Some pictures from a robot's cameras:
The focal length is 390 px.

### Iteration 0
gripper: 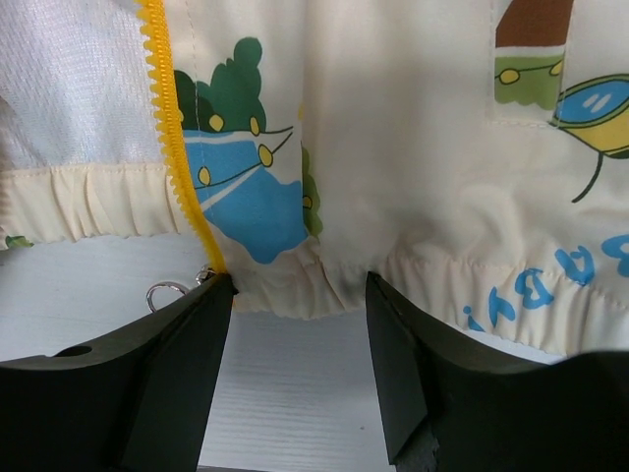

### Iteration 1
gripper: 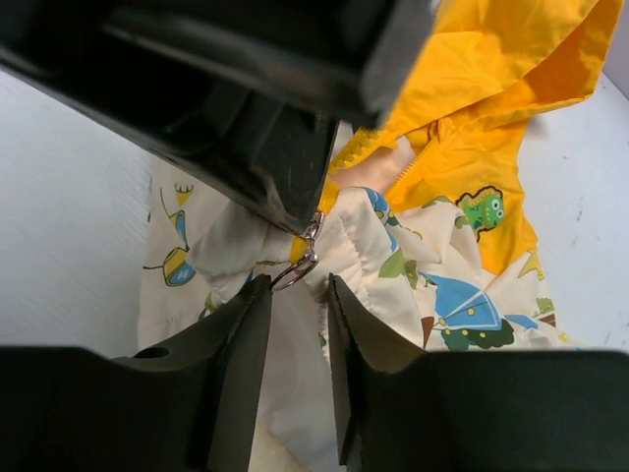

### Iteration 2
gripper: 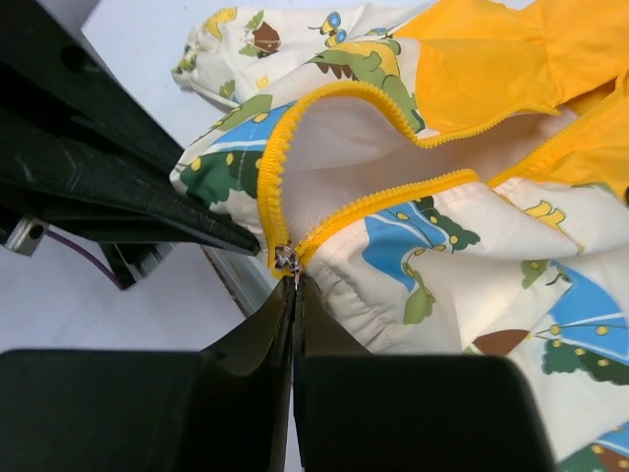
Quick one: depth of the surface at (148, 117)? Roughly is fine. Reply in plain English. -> As far as I can tell, the surface at (148, 117) is 5 inches from the camera.
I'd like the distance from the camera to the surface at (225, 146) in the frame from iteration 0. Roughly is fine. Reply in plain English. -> The surface at (225, 146) in the frame from iteration 0 appears at a camera distance of 5 inches.
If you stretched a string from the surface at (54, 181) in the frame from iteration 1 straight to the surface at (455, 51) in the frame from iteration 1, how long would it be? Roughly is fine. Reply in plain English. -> A string stretched from the surface at (54, 181) in the frame from iteration 1 to the surface at (455, 51) in the frame from iteration 1 would measure 14 inches.
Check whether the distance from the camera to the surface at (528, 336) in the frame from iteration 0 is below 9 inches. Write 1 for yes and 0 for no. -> 1
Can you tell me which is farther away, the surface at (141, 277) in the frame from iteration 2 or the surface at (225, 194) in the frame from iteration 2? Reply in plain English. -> Comparing the surface at (225, 194) in the frame from iteration 2 and the surface at (141, 277) in the frame from iteration 2, the more distant object is the surface at (141, 277) in the frame from iteration 2.
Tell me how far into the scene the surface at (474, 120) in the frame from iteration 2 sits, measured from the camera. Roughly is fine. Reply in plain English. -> The estimated depth of the surface at (474, 120) in the frame from iteration 2 from the camera is 9 inches.
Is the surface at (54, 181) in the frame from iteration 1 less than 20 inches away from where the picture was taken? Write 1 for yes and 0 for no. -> 1
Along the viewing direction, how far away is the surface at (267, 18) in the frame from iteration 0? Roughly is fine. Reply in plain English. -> The camera's distance to the surface at (267, 18) in the frame from iteration 0 comes out to 4 inches.
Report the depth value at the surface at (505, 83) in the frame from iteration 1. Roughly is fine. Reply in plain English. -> The surface at (505, 83) in the frame from iteration 1 lies at roughly 15 inches from the camera.
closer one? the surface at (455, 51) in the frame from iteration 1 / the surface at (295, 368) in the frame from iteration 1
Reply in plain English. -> For the surface at (455, 51) in the frame from iteration 1 versus the surface at (295, 368) in the frame from iteration 1, closer to the camera is the surface at (295, 368) in the frame from iteration 1.
